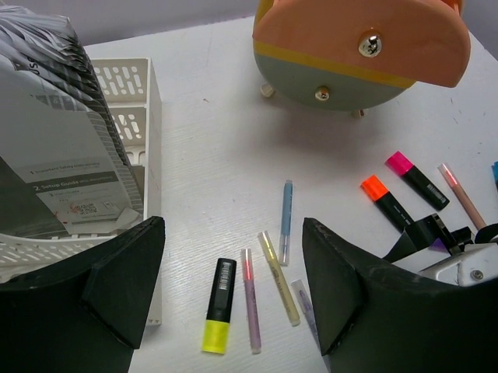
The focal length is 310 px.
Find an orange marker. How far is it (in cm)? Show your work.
Position in the image: (374, 188)
Edges: (380, 208), (394, 196)
Size in pixels = √((394 - 380)² + (208 - 196)²) = 18 px
Physical size ≈ 2.6 cm
Distance from the camera = focal length · physical size / size in pixels = 310 · 2.6 / 18 = 44.8 cm
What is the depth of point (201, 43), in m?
0.543
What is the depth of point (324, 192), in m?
0.442
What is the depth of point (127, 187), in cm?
33.3
